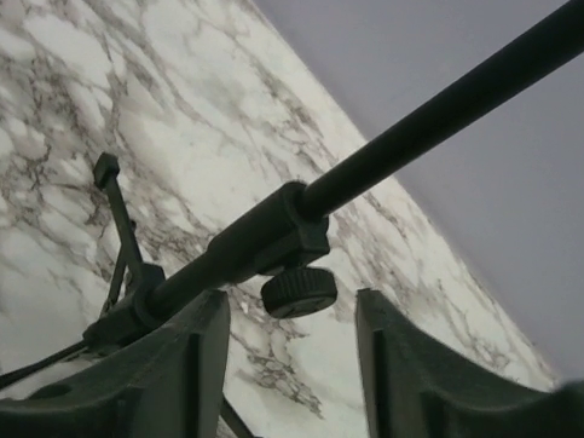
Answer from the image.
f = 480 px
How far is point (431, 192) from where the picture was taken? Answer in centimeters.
approx. 58 centimeters
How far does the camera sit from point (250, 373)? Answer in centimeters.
approx. 29 centimeters
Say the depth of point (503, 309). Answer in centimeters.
approx. 62 centimeters
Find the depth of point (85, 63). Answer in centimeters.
approx. 32 centimeters
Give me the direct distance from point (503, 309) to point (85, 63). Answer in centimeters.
approx. 56 centimeters
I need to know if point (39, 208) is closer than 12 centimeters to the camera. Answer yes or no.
no
